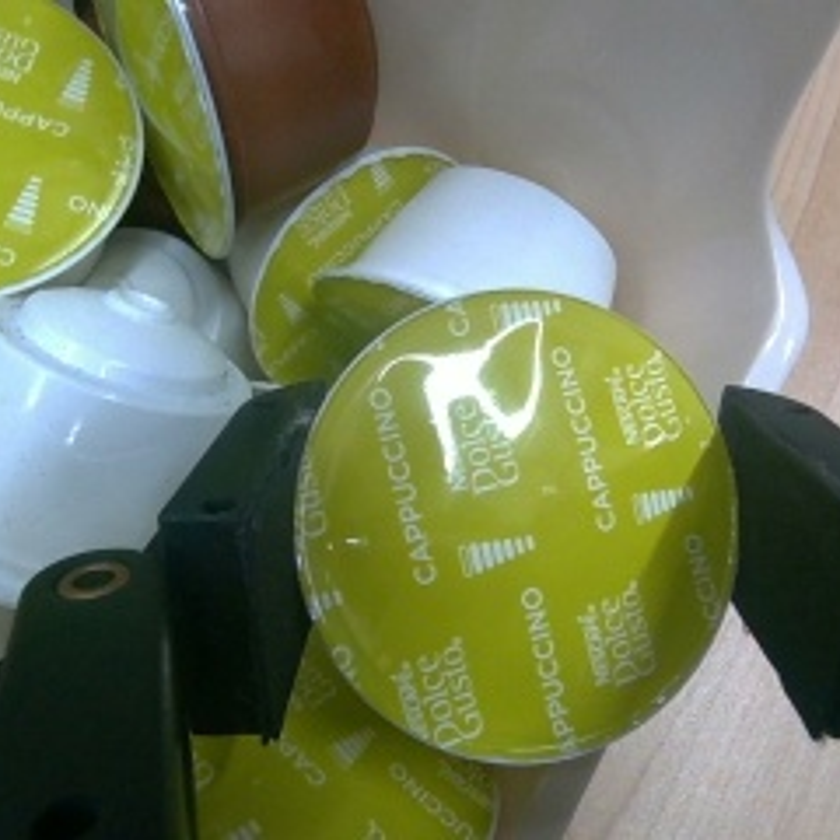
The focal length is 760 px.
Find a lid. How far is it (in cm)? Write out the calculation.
Position in the image: (516, 491)
Edges: (516, 292), (516, 761)
Span in pixels = 761 - 292 = 469 px
Physical span ≈ 5.2 cm
Distance = focal length * physical span / span in pixels = 760 * 5.2 / 469 = 8.4 cm
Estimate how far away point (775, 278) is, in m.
0.12
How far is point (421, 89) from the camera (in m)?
0.13
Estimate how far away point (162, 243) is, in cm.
12.6
